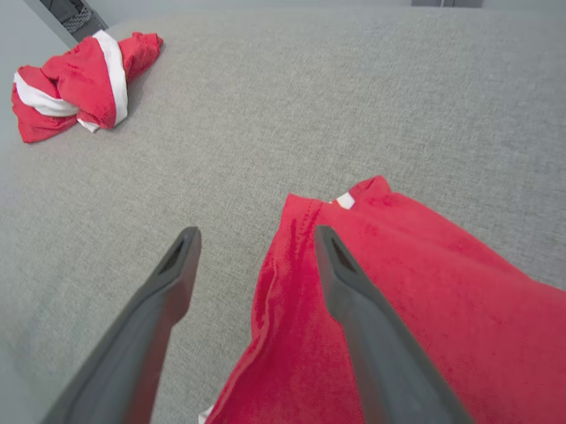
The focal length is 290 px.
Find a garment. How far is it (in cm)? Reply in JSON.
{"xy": [71, 92], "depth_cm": 30.2}
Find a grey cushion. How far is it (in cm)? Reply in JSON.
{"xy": [296, 100], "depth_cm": 24.1}
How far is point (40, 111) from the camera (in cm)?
34.2
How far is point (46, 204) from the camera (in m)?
0.313
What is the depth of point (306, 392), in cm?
12.2
